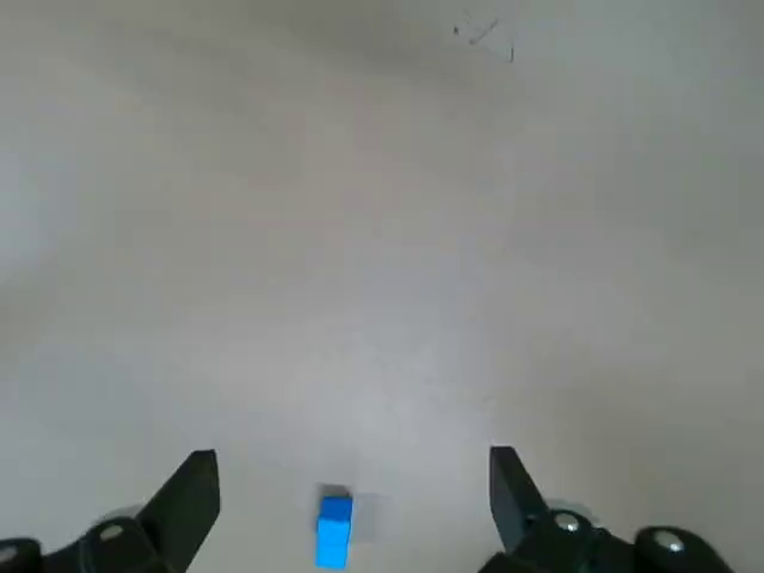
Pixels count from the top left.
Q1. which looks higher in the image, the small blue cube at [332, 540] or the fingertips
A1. The fingertips.

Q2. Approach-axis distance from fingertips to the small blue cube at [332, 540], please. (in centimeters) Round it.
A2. Approximately 12 cm.

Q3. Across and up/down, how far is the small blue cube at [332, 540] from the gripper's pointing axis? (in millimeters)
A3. Left 24 mm / down 118 mm.

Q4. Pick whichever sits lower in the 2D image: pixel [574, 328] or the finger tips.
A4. The finger tips.

